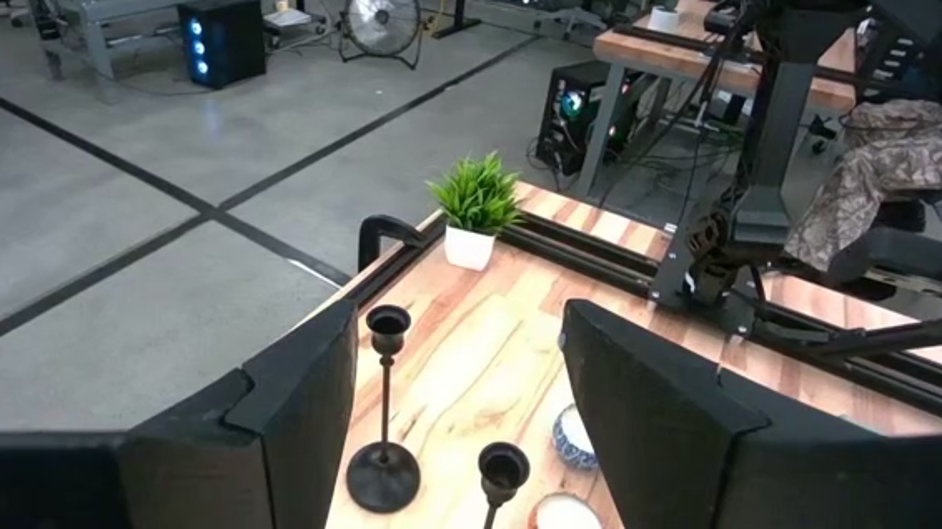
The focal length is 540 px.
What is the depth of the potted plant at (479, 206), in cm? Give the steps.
True span ≈ 13.4 cm
Edges: (467, 159), (491, 251)
Span in the image = √((491 − 467)² + (251 − 159)²) = 95 px
Distance = focal length × true span / span in the image = 540 × 13.4 / 95 = 76.2 cm
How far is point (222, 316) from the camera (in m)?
1.93
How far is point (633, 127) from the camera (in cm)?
303.1
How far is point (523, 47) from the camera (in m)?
5.10
